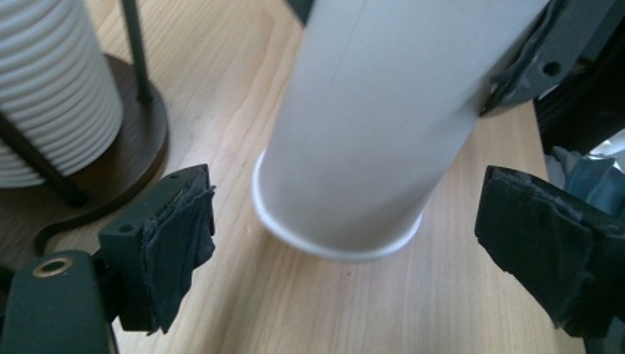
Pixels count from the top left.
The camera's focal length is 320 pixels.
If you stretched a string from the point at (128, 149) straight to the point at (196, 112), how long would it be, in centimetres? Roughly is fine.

~5 centimetres

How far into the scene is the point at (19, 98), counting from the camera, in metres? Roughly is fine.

~0.11 metres

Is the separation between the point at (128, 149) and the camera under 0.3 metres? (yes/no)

yes

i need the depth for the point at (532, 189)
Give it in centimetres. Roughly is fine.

~8 centimetres

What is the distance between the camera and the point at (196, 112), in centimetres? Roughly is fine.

~19 centimetres

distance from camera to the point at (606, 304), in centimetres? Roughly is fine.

~6 centimetres

